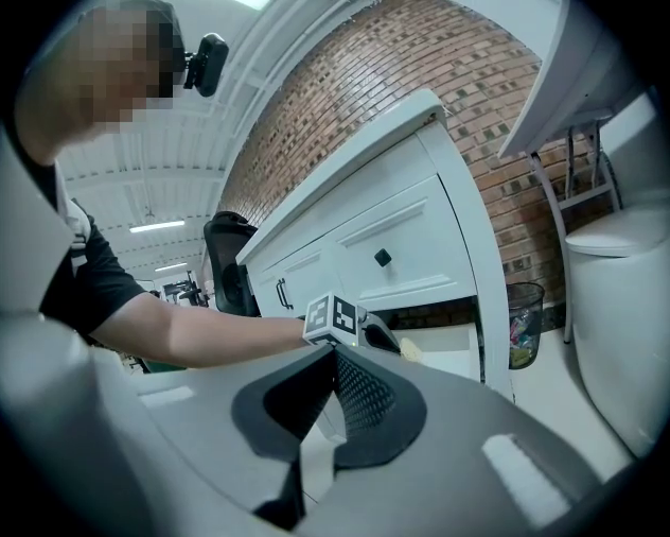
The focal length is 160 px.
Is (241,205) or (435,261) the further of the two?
(241,205)

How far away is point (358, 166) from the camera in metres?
0.308

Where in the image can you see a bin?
(524, 315)

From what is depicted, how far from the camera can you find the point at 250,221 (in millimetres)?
1755

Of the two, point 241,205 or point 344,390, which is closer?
point 344,390

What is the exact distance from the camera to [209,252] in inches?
32.67

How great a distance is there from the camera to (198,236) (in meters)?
3.584

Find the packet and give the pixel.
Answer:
(408, 347)

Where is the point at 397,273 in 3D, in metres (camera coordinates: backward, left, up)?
(-0.313, -0.126, -0.010)

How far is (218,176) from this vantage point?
7.635ft

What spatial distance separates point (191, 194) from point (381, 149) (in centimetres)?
410.9

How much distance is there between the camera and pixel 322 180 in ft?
1.113

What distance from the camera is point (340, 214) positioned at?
0.373 m

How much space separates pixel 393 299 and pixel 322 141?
1064 mm

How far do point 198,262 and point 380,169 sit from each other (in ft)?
17.792

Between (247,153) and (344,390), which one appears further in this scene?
(247,153)

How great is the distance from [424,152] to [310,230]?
338 millimetres

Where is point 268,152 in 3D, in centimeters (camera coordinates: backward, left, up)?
(-127.0, 63.2, 111.3)

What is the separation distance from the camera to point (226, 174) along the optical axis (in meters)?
2.149
